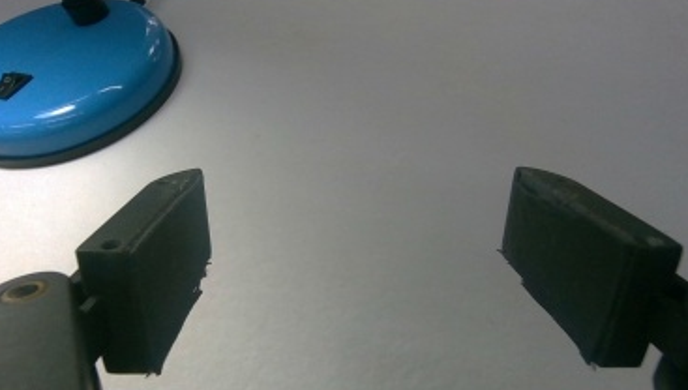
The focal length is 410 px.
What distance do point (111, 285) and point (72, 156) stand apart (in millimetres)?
191

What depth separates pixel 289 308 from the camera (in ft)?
0.536

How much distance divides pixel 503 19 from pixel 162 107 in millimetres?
232

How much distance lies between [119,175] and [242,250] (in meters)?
0.087

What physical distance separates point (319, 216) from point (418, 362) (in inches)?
2.98

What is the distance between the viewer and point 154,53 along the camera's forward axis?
240 mm

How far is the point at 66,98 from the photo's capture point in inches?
8.44

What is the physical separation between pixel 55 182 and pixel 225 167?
3.63 inches

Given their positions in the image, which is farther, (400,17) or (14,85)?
(400,17)

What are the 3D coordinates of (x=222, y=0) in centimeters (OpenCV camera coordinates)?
(-9.6, -15.3, 31.6)

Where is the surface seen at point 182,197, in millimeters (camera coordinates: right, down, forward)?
(-34, 1, 84)

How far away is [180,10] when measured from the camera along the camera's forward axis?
31.1 cm

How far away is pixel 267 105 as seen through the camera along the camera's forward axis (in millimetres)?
238

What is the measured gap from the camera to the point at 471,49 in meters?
0.263

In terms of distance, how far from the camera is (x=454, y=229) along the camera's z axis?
0.599 feet

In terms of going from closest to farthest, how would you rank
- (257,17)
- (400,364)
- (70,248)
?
(400,364), (70,248), (257,17)

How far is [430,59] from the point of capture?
25.9 cm

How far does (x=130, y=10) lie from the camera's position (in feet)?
0.864

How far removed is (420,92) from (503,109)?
0.046 metres

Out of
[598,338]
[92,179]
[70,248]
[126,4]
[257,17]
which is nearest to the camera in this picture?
[598,338]

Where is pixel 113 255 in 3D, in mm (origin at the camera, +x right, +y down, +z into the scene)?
(-38, 10, 65)

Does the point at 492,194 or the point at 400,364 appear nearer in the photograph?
the point at 400,364

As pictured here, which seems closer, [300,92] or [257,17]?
[300,92]
